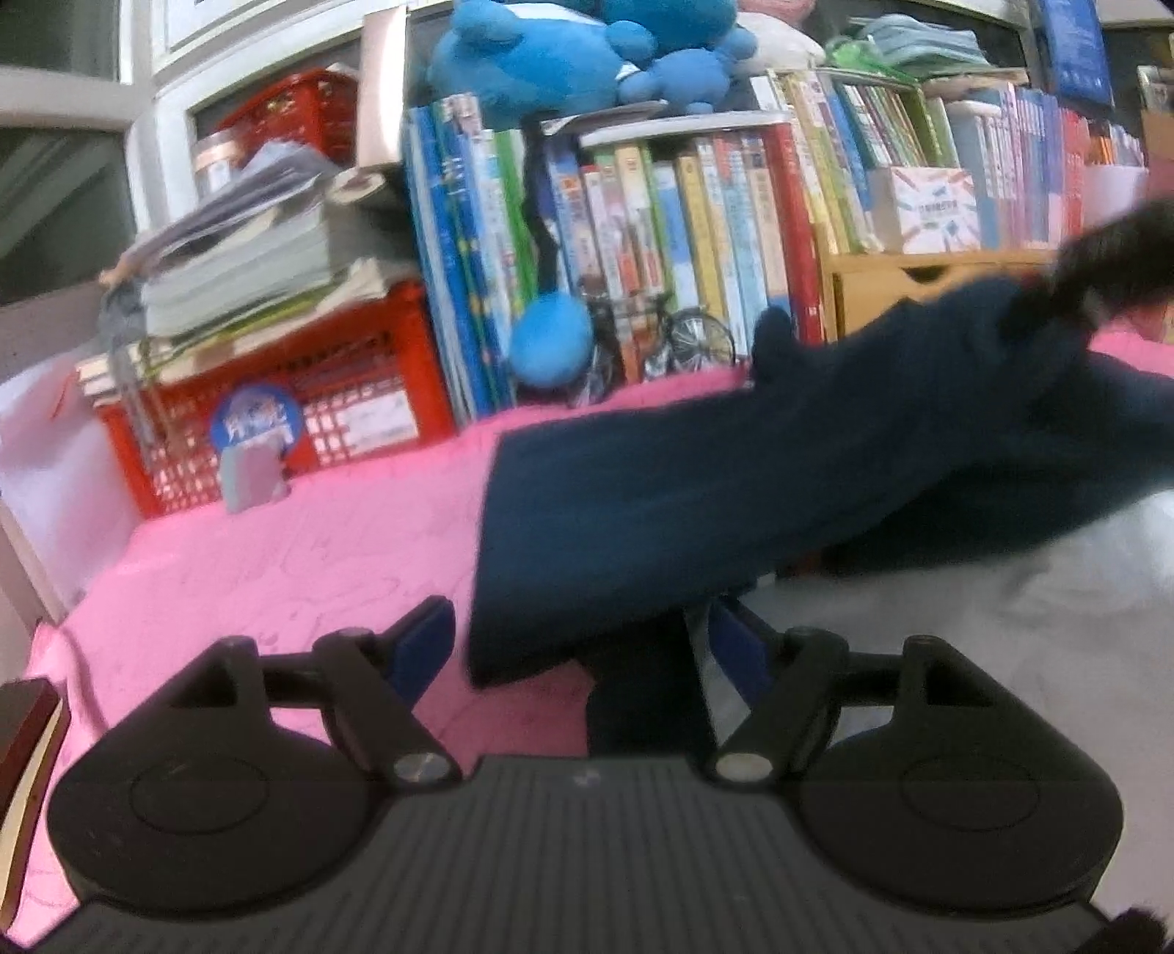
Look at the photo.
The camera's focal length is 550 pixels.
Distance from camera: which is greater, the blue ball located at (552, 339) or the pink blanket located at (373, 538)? blue ball
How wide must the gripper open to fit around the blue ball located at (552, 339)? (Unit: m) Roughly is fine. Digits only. 0.06
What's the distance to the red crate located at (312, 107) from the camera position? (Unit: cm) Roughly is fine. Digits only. 35
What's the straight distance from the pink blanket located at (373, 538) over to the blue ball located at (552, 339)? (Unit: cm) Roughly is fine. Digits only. 20
